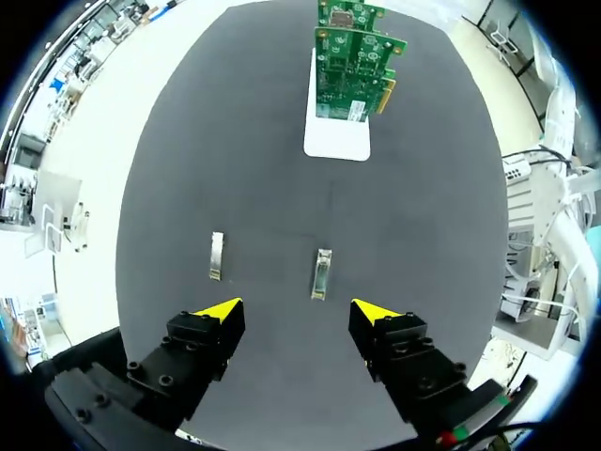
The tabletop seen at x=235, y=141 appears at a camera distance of 0.235 m.
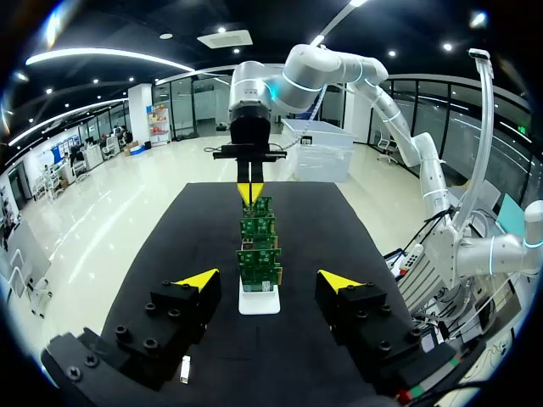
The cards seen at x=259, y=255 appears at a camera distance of 0.254 m.
